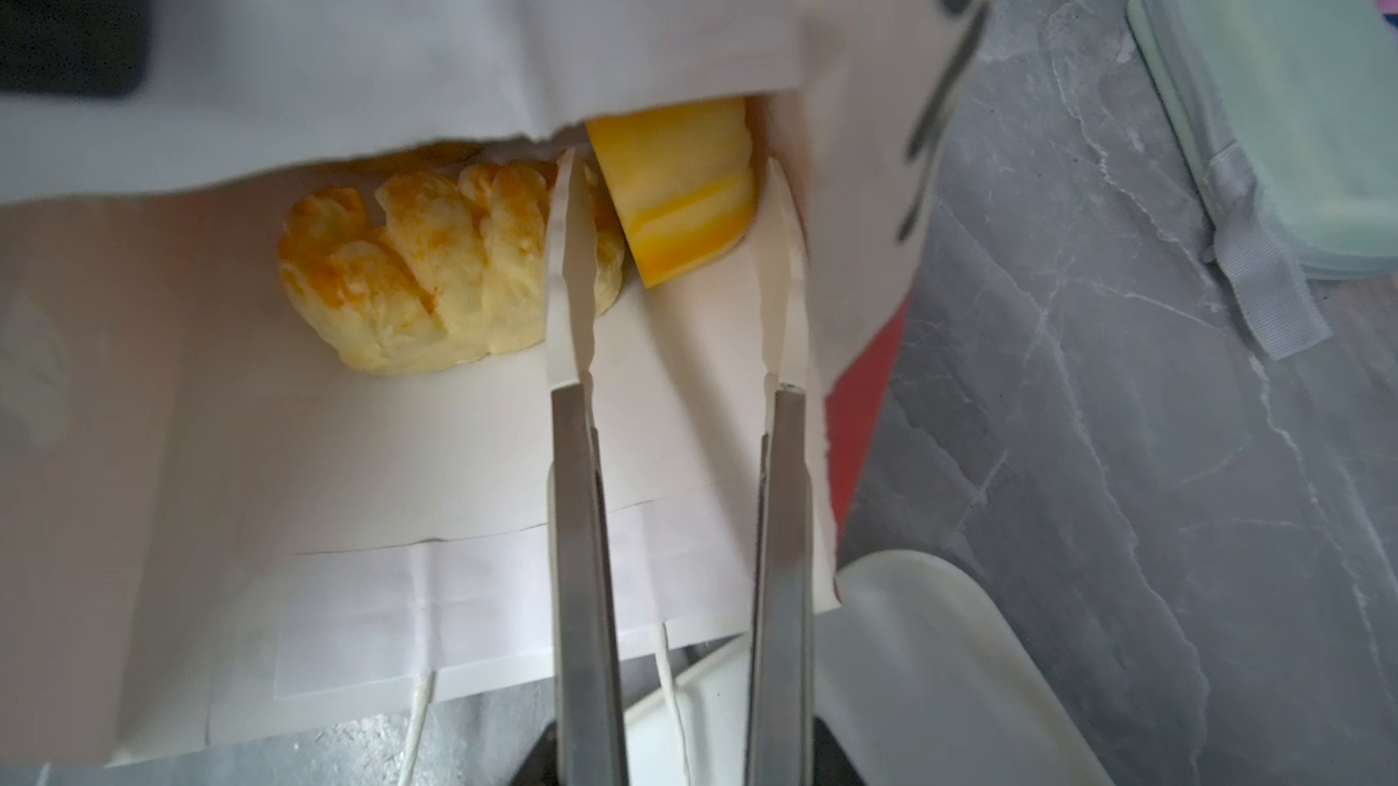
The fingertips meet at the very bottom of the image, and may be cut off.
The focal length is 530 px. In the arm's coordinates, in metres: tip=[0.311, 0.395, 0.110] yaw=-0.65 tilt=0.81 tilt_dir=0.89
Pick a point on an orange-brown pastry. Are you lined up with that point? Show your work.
Orange-brown pastry: pixel (421, 295)
Where the gripper would land if it went straight down: (668, 698)
Gap right in the image ≈ -0.077 m
Gap up in the image ≈ 0.110 m
Image right, in the arm's axes = (cos(yaw), sin(yaw)) = (cos(-0.65), sin(-0.65)) = (0.796, -0.605)
Image up, in the arm's axes = (-sin(yaw), cos(yaw)) = (0.605, 0.796)
Move = gap right × image right + gap up × image up = -0.077 × (0.796, -0.605) + 0.110 × (0.605, 0.796) = (0.005, 0.134) m
New position = tip + move = (0.311, 0.395) + (0.005, 0.134) = (0.316, 0.529) m
Distance to move = √(0.005² + 0.134²) = 0.134 m
Lined up (within 0.02 m)? 0.134 ≥ 0.02, so no
